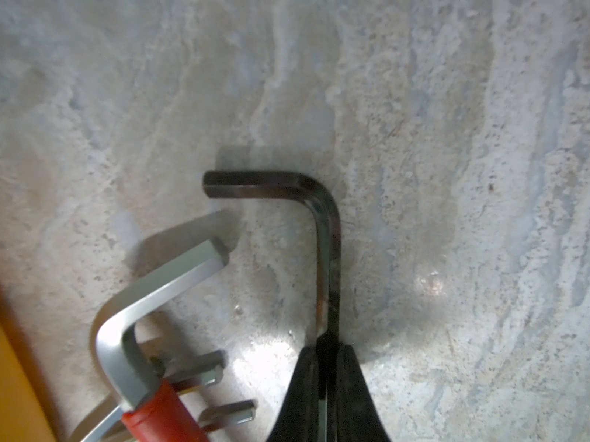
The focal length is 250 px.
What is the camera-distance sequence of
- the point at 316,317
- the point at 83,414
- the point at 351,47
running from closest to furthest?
the point at 351,47, the point at 316,317, the point at 83,414

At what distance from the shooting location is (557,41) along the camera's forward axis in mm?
64

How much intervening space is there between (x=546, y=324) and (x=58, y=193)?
176mm

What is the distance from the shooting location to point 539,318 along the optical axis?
8.4cm

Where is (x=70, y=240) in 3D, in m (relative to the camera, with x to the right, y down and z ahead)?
(-0.073, 0.006, 0.091)

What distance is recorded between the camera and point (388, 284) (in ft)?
0.282

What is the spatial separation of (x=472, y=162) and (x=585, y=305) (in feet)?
0.229

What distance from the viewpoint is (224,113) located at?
0.077 m

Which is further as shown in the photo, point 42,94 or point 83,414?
point 83,414

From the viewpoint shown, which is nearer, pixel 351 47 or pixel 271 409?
pixel 351 47

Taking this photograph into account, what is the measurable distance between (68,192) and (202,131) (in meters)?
0.048

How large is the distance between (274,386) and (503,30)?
135mm

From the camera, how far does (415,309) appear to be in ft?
0.287

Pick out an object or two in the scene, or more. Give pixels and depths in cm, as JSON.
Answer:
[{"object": "black hex key", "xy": [326, 238], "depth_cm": 8.0}]

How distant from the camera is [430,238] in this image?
8.1 centimetres

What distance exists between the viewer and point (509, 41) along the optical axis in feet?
0.213

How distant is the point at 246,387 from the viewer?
101 millimetres

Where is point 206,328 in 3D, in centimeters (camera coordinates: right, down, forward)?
(-3.2, 3.7, 9.6)
